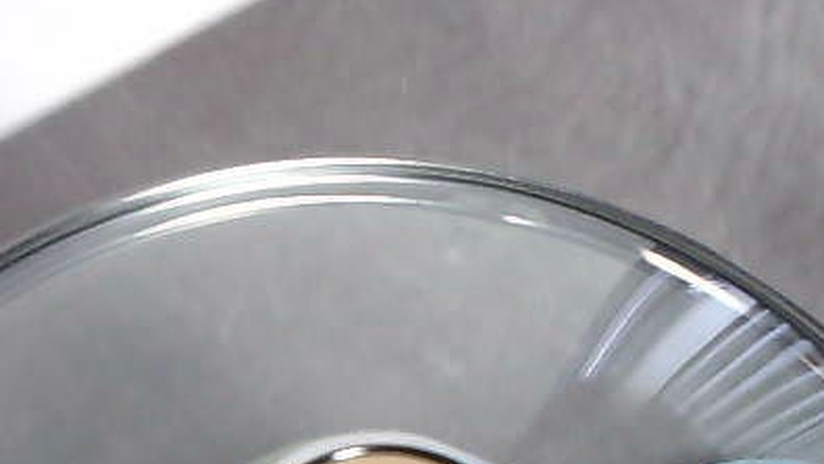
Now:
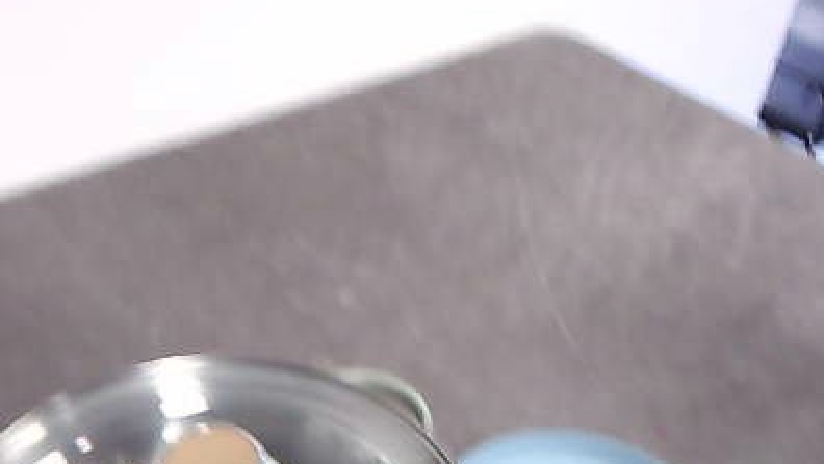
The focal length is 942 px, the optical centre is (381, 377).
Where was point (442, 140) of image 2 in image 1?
out of view
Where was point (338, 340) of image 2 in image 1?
[452, 320]
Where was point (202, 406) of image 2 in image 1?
out of view
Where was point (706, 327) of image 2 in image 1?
out of view
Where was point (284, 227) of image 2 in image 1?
[364, 145]
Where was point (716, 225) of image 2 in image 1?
out of view
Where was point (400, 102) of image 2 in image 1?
out of view
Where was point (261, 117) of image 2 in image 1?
out of view
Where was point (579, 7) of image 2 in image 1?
out of view
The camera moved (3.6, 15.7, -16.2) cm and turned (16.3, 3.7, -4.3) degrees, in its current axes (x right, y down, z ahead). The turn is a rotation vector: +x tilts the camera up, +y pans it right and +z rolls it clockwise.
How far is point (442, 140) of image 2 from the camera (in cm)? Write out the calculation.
Same point in image 1: out of view, so can't triangulate
Depth ≈ 96.6 cm
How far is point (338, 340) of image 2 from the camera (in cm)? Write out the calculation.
Same point in image 1: (452, 320)
Lens distortion: small
Without the rotation = (452, 320) rotated by (-16.3, -3.7, 4.3) degrees = (386, 595)
Parallax in y = 595 - 340 = 255 px
Pixels from centre = 595 - 377 = 218 px
Depth = (focal length * move down - pixels from centre * move ahead) / parallax = (942 * 15.7 - 218 * (-16.2)) / 255 = (14789.4 - (-3531.6)) / 255 = 18321 / 255 = 71.8 cm
